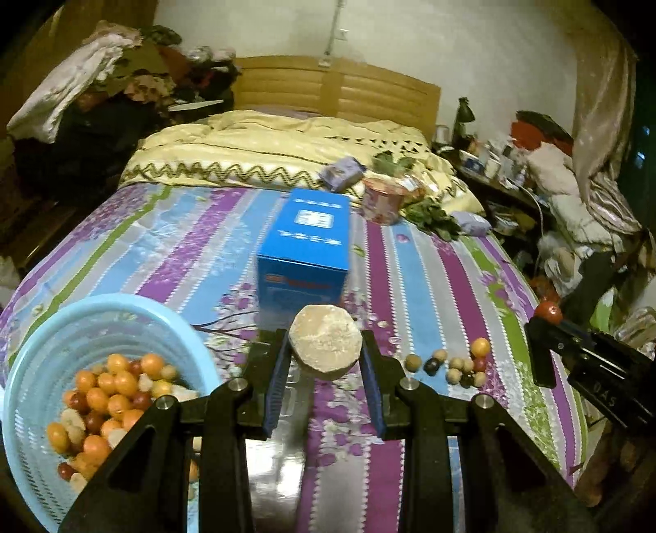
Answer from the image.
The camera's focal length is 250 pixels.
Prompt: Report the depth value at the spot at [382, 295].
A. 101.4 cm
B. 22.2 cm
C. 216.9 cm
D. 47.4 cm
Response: D. 47.4 cm

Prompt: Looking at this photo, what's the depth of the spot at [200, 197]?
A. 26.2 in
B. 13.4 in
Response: A. 26.2 in

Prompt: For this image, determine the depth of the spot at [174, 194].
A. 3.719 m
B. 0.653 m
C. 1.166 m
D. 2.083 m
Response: B. 0.653 m

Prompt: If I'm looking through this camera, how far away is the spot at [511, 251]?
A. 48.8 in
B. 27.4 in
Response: A. 48.8 in

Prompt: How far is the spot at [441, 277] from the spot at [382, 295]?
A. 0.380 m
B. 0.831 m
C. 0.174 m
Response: C. 0.174 m

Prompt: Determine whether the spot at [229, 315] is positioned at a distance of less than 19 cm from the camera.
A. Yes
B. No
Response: B. No

